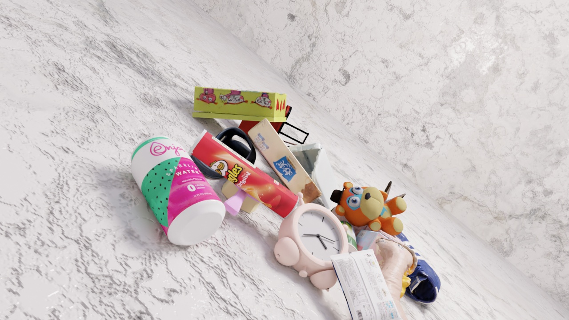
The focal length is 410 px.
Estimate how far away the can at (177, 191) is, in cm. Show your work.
Opposite edges: (148, 139), (207, 238)
Real size across the line of sight: about 17.2 cm
Apparent size = sqrt((207 - 148)^2 + (238 - 139)^2) = 115 px
Depth = focal length * real size / apparent size = 410 * 17.2 / 115 = 61.3 cm
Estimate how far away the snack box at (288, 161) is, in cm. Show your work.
Opposite edges: (255, 125), (312, 201)
Real size across the line of sight: about 22.3 cm
Apparent size = sqrt((312 - 255)^2 + (201 - 125)^2) = 95 px
Depth = focal length * real size / apparent size = 410 * 22.3 / 95 = 96.2 cm
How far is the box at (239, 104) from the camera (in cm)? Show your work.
Opposite edges: (193, 101), (287, 108)
Real size across the line of sight: about 24.3 cm
Apparent size = sqrt((287 - 193)^2 + (108 - 101)^2) = 94 px
Depth = focal length * real size / apparent size = 410 * 24.3 / 94 = 106.0 cm
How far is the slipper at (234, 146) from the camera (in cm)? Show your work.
Opposite edges: (202, 173), (249, 138)
Real size across the line of sight: about 13.3 cm
Apparent size = sqrt((249 - 202)^2 + (173 - 138)^2) = 59 px
Depth = focal length * real size / apparent size = 410 * 13.3 / 59 = 92.4 cm
